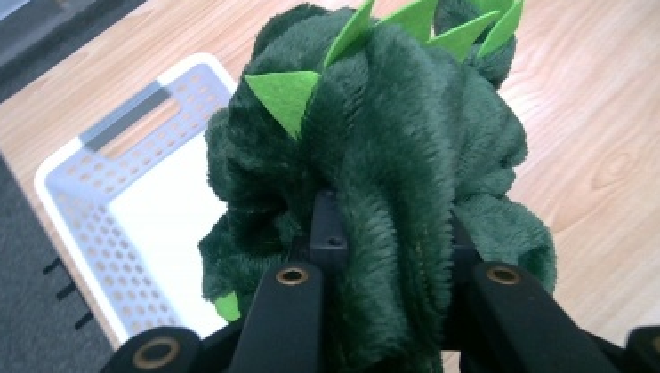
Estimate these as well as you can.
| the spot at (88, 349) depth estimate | 36.5in |
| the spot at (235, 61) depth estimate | 16.0in |
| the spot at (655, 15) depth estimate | 14.5in |
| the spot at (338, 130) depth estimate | 3.4in |
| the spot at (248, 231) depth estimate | 5.2in |
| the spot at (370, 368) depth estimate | 2.8in |
